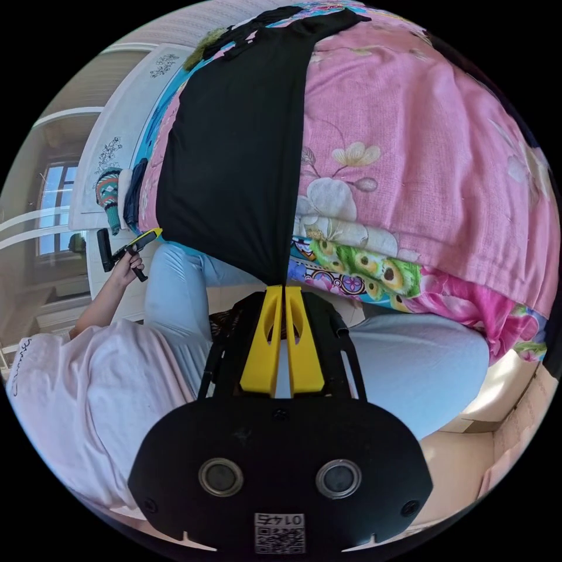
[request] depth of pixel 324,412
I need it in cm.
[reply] 4.4 cm
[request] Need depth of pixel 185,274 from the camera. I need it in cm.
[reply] 39.6 cm
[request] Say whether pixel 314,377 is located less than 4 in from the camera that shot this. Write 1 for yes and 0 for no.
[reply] 1
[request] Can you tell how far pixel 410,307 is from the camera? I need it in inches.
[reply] 6.1 in
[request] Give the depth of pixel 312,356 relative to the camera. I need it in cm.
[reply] 6.9 cm
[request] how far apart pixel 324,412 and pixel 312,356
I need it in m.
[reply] 0.027 m
